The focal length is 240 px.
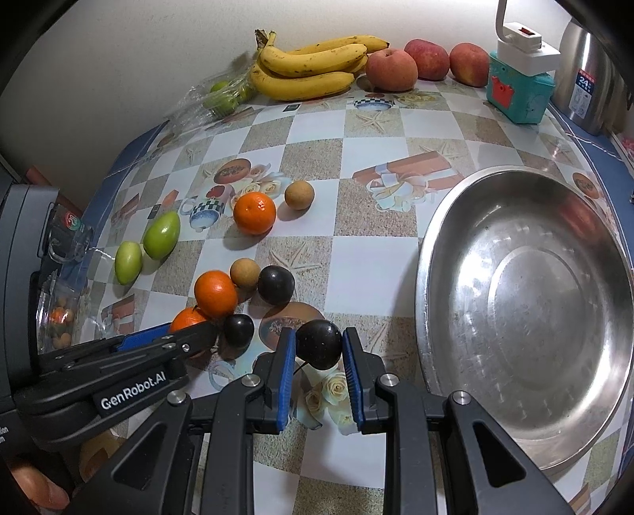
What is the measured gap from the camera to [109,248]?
29.5 centimetres

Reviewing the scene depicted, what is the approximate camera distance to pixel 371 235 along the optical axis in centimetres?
18.3

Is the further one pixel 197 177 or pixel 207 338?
pixel 197 177

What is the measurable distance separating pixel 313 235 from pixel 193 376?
15.8cm

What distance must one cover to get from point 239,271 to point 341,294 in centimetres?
7.7

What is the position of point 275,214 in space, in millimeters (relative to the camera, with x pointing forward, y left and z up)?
(199, 34, 49)

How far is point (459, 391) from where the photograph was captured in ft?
0.217

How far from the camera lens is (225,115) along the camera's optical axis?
338 millimetres

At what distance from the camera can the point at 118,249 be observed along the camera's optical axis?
0.223m

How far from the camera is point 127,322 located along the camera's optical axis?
219 millimetres

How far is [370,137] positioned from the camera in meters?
0.223

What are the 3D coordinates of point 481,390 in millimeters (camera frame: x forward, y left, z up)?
(119, -110, -78)

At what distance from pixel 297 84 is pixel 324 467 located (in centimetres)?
42.3

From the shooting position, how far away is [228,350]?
17.6cm

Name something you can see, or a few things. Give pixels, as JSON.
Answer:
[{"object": "teal box", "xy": [518, 91]}, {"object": "clear container", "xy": [60, 313]}, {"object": "empty steel bowl", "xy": [526, 301]}, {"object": "kettle", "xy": [590, 79]}]

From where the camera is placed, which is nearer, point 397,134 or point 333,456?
point 333,456

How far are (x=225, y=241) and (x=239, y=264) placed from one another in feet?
0.191

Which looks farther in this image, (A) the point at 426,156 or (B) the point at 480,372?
(A) the point at 426,156
